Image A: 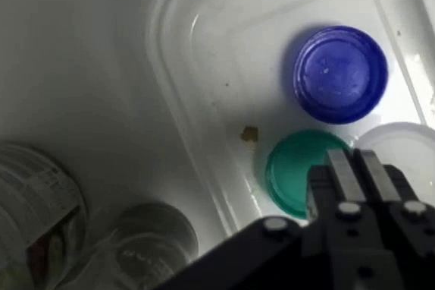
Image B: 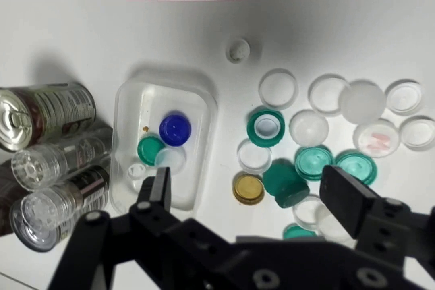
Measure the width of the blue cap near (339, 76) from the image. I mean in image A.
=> That'd be about 4.0 cm.
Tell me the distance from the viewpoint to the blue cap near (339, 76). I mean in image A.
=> It's about 22.0 cm away.
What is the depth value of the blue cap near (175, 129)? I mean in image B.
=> Maybe 34.8 cm.
